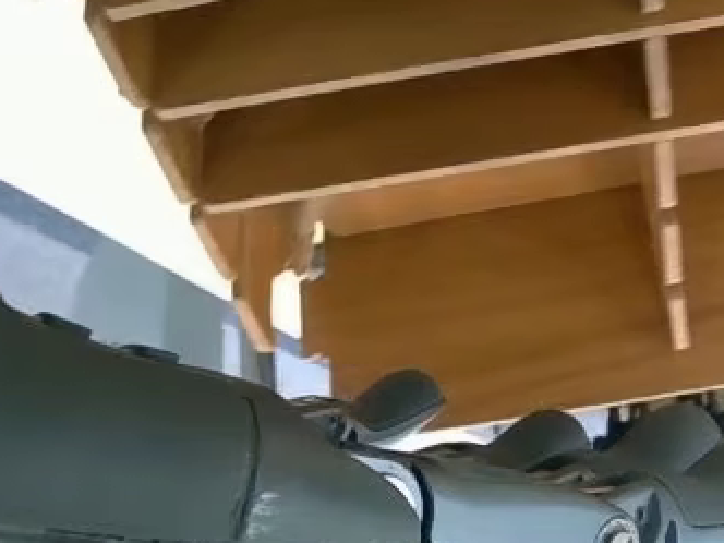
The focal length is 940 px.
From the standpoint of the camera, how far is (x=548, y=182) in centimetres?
28.4

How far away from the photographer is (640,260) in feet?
0.88

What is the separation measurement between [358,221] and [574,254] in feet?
0.23

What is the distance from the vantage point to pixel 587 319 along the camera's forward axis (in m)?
0.27

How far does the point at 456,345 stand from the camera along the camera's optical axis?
0.934 ft

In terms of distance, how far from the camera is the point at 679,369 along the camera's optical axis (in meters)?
0.25

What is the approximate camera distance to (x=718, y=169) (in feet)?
0.88

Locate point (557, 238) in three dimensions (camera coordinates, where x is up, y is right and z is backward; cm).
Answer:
(1.0, 6.0, -28.3)

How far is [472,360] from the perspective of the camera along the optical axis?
28.1cm

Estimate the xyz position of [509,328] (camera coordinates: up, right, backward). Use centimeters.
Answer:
(-1.7, 4.4, -28.0)

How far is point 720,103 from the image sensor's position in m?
0.19

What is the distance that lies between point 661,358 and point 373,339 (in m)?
0.09

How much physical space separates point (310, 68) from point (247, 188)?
43 millimetres

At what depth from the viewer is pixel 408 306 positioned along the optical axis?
29.6 cm

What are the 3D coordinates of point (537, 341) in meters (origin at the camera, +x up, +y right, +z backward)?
(-0.021, 0.052, -0.274)
